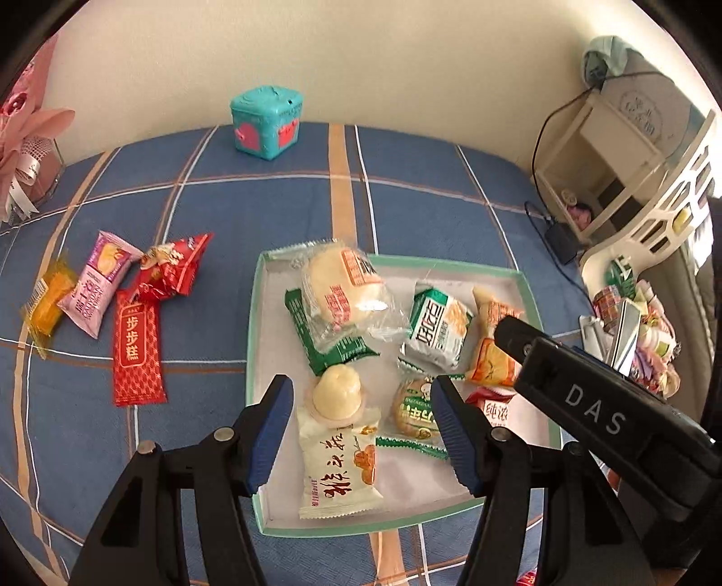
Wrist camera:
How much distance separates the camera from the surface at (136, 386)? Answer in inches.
7.0

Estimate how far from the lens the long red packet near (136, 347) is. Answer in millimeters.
189

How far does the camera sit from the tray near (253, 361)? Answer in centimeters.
20.1

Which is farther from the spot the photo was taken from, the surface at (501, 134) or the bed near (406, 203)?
surface at (501, 134)

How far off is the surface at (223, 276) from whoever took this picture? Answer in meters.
0.243

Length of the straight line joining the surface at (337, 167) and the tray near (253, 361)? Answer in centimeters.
27.1

